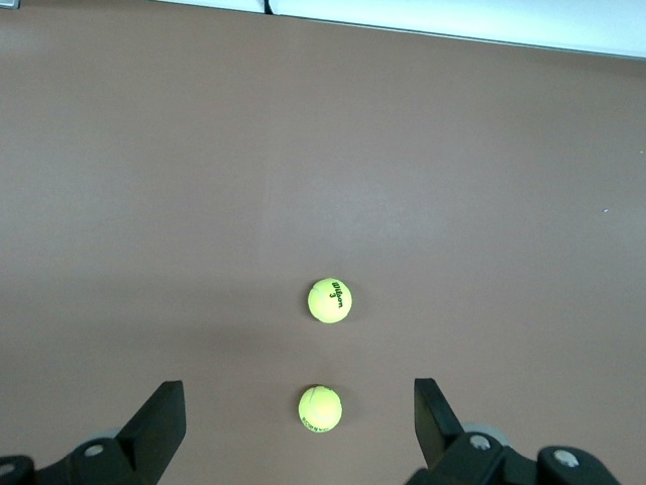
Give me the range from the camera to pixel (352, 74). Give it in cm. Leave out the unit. 63.7
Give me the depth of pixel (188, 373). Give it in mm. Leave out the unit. 631
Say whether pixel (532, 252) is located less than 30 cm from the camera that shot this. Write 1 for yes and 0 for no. 0
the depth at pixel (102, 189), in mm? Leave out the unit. 618
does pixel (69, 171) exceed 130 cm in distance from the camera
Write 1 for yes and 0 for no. 0
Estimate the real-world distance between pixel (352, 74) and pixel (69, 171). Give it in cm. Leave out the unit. 48.0
